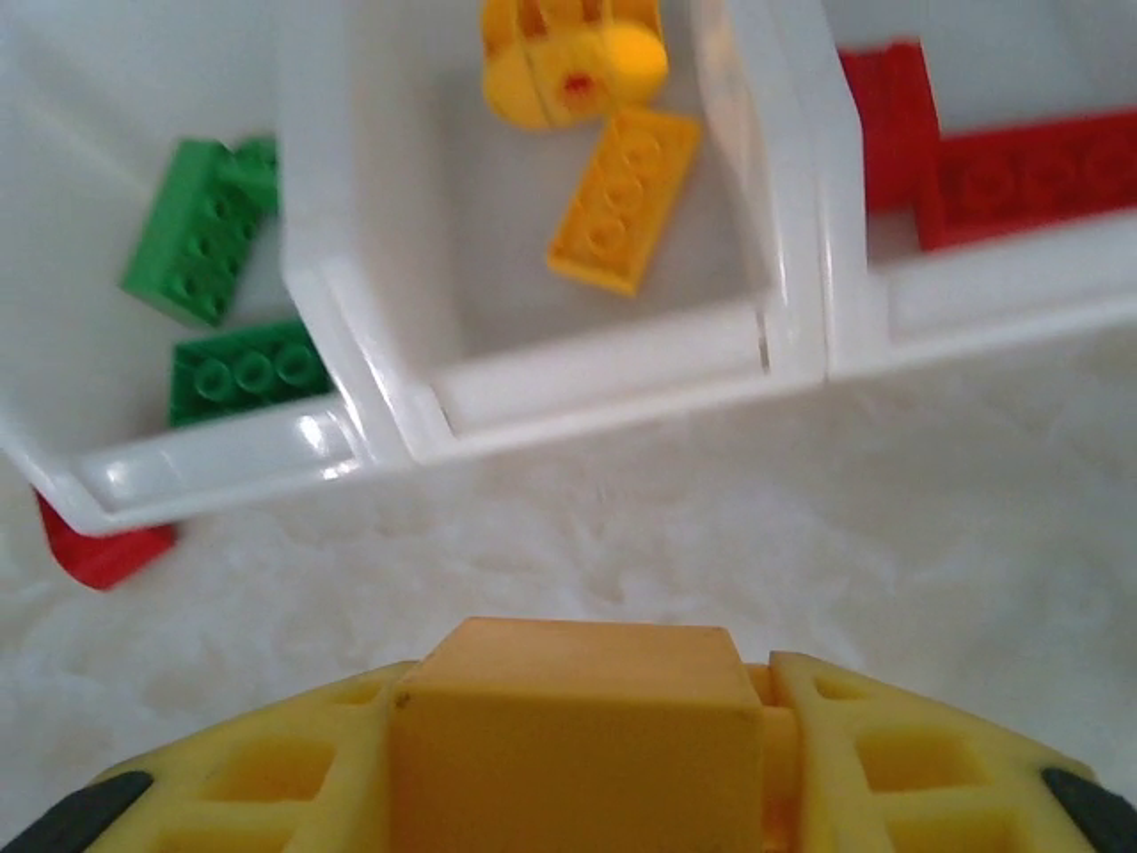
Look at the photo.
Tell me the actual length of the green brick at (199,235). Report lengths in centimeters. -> 6.3
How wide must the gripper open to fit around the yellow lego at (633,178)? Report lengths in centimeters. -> 3.2
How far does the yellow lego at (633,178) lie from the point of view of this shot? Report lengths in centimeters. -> 23.4
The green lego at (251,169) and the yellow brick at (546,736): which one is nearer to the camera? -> yellow brick
